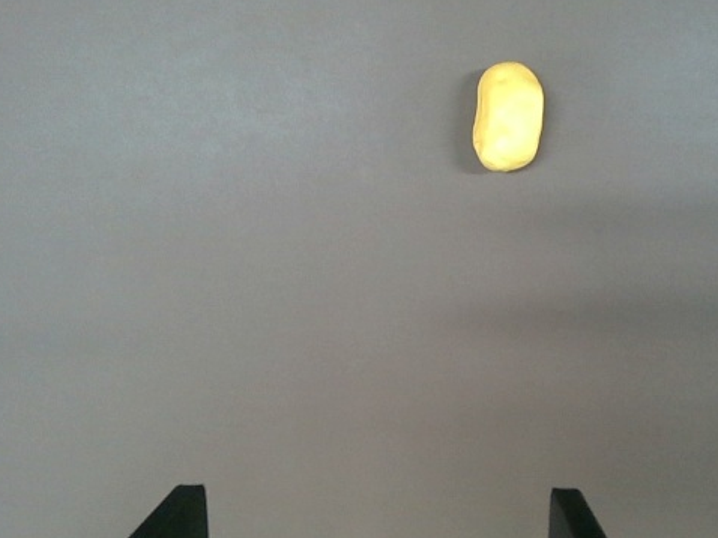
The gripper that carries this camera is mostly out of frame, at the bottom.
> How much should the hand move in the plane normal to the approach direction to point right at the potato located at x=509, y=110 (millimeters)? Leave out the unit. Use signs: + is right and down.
88, -196
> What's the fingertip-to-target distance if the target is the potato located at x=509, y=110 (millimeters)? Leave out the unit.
402
